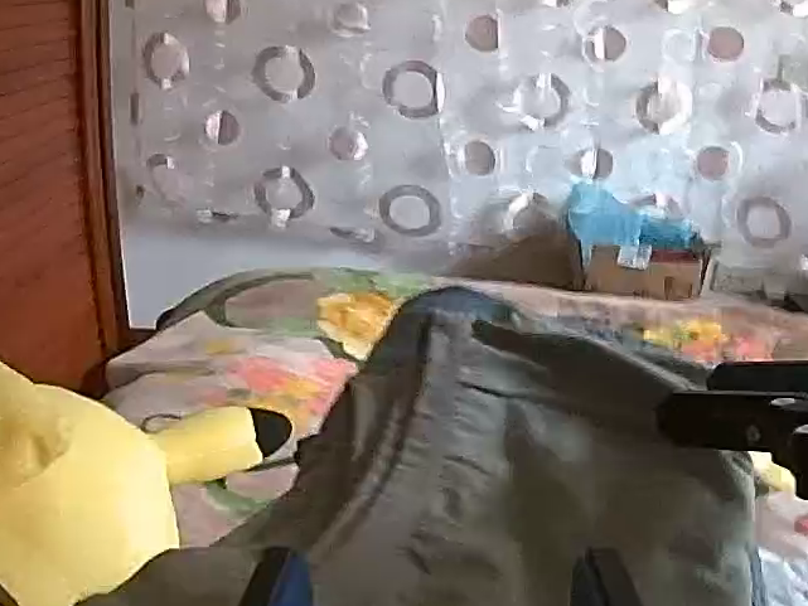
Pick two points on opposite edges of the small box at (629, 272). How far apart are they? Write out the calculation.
Actual size ≈ 31.8 cm
Endpoints: (576, 270), (705, 275)
Apparent size = √((705 − 576)² + (275 − 270)²) = 129 px
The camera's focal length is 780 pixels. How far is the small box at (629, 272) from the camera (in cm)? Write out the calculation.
Distance = focal length × actual size / apparent size = 780 × 31.8 / 129 = 192.3 cm
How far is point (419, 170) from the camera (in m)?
1.943
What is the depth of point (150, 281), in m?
2.106
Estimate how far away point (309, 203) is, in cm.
198.8
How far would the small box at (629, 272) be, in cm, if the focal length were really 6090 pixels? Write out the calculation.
Distance = focal length × actual size / apparent size = 6090 × 31.8 / 129 = 1501.3 cm
